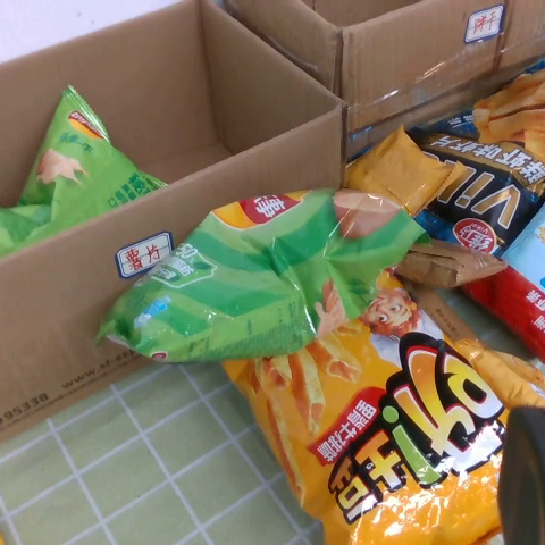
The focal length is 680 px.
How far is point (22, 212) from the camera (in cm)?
51.5
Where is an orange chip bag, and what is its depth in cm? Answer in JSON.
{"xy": [384, 426], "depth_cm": 38.6}
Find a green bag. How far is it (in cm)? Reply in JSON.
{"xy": [275, 271], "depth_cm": 37.7}
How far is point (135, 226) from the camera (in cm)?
42.1
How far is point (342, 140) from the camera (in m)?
0.491
